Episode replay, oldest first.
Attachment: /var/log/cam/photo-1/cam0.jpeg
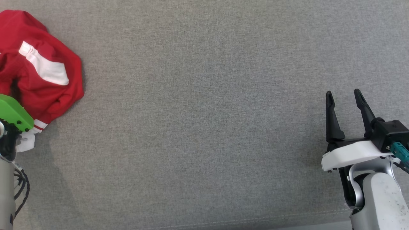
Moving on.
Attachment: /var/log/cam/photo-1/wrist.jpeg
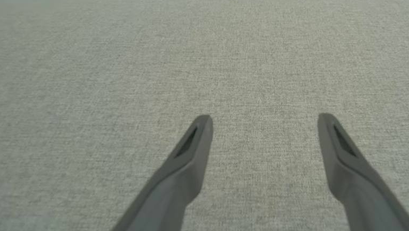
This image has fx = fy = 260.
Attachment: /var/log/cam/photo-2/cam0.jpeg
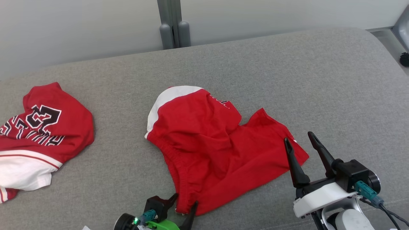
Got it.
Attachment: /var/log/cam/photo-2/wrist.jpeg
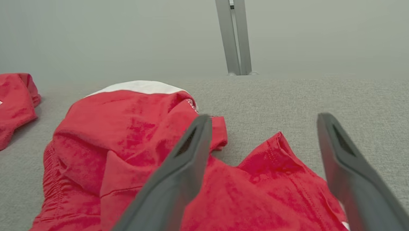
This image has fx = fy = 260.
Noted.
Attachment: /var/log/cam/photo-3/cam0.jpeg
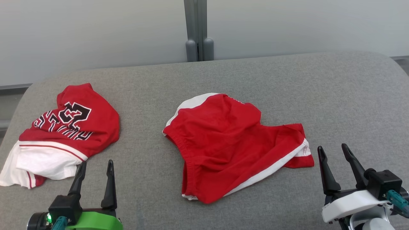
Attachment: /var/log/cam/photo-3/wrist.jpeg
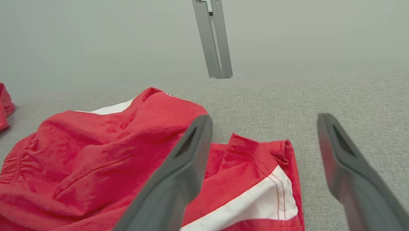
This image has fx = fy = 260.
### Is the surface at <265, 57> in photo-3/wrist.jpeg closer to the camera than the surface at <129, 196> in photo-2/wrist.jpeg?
No

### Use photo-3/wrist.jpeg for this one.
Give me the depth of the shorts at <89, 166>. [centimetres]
26.2 cm

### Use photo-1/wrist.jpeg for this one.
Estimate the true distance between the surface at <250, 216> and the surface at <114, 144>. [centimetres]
8.9 cm

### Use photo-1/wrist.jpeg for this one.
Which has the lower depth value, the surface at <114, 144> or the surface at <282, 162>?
The surface at <282, 162>

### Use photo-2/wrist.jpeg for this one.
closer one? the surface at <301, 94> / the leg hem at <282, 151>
The leg hem at <282, 151>

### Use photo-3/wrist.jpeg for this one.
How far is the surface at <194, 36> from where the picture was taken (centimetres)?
77.5 cm

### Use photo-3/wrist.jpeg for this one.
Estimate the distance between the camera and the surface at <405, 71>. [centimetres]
38.8 cm

